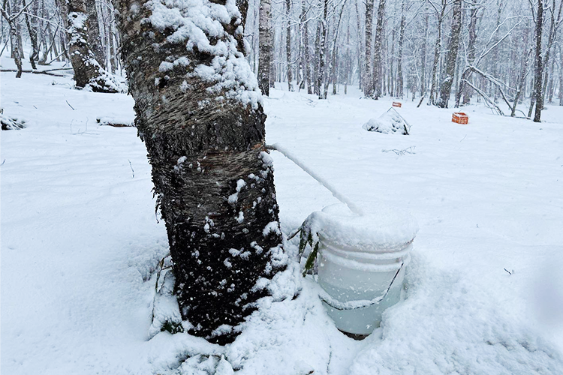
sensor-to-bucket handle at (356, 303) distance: 1.23 meters
